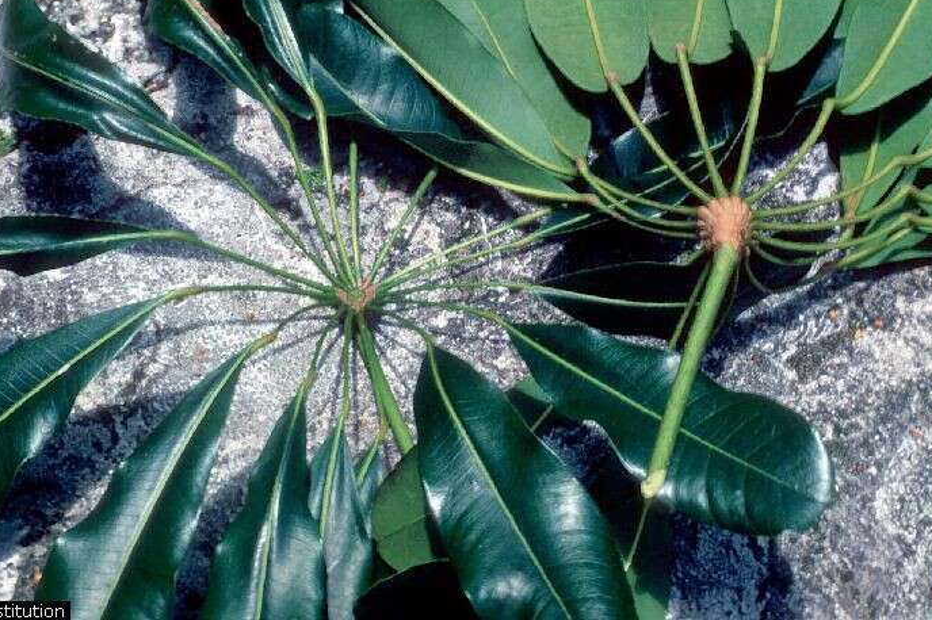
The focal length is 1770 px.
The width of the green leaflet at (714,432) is 59 mm.
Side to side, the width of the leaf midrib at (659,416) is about 2 mm.
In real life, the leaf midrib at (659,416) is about 173 mm long.
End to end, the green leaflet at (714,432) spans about 166 mm.
